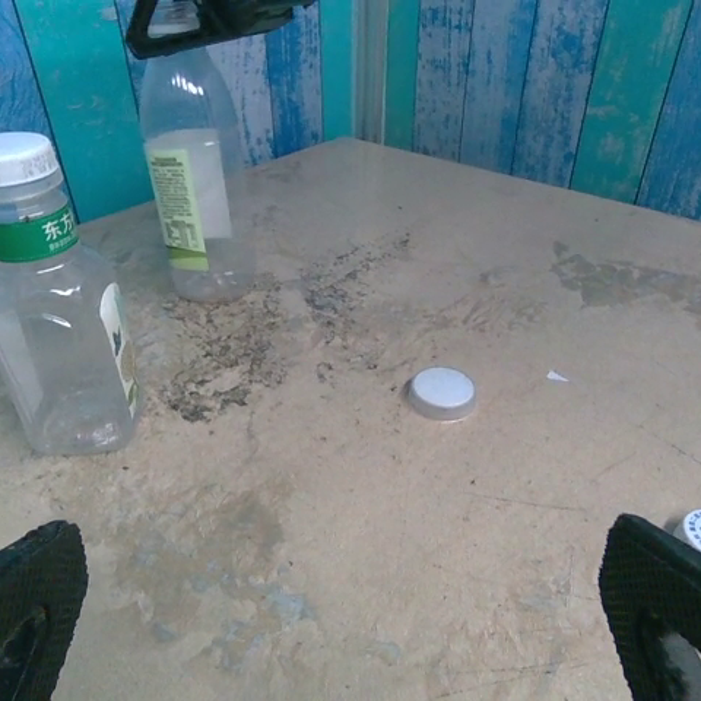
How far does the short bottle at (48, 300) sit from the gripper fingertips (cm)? 22
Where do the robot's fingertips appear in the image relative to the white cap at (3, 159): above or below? Below.
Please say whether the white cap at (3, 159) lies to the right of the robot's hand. Nope.
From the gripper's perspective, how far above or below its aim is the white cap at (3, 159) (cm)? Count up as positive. 4
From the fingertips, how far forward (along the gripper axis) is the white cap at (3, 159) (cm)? 17
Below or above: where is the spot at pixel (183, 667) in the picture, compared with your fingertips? Below.
